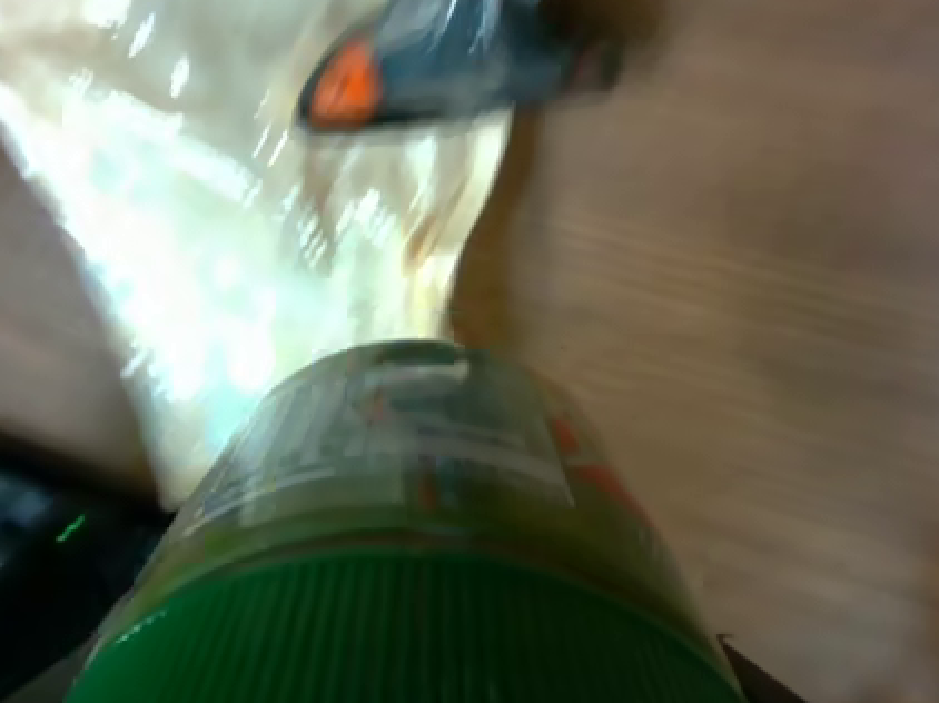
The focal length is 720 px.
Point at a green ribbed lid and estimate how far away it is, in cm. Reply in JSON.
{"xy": [397, 670], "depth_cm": 5.5}
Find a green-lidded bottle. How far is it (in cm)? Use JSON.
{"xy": [406, 626], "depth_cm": 5.8}
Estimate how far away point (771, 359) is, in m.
0.208
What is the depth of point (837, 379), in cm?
20.4
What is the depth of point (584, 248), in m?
0.208
